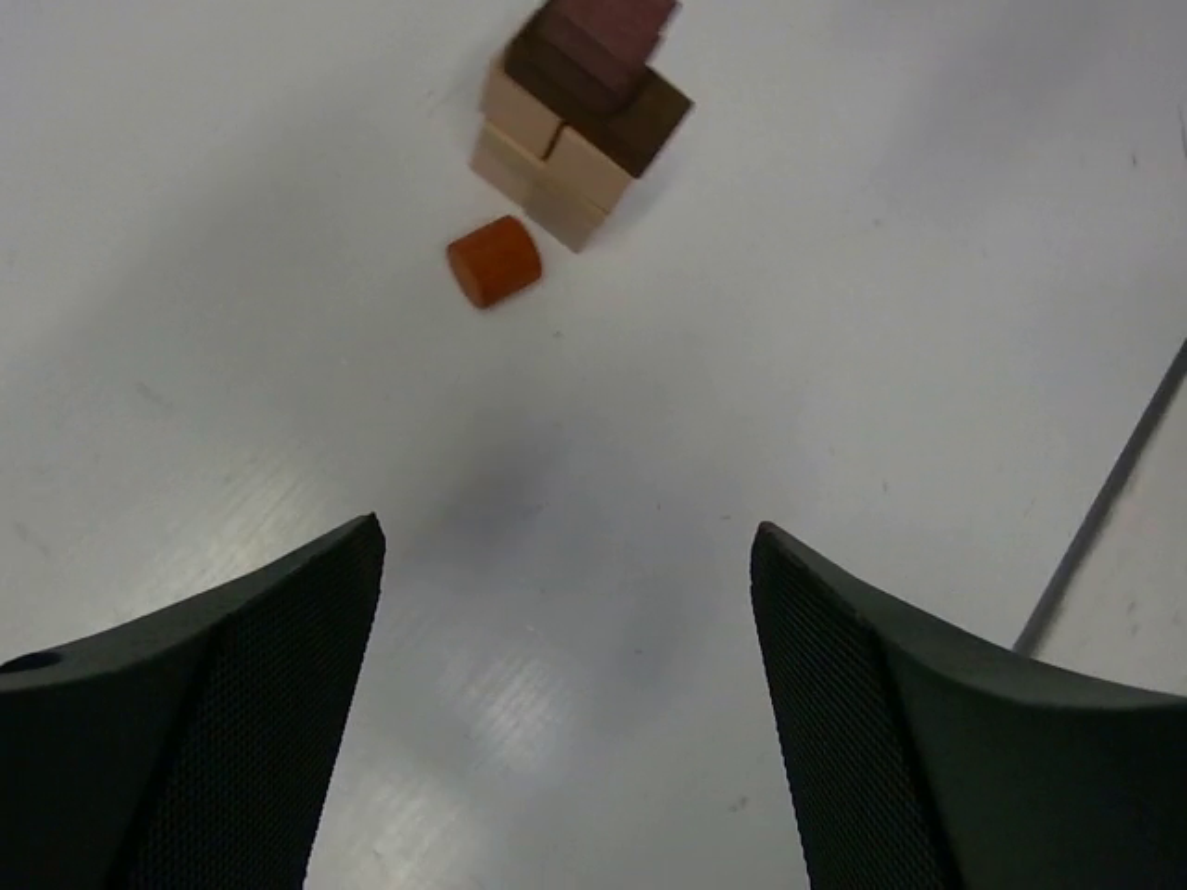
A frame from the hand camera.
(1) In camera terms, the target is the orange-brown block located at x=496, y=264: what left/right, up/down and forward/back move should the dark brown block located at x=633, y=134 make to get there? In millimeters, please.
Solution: 52 mm to the left; 33 mm down; 43 mm forward.
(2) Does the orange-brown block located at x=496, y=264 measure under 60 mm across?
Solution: Yes.
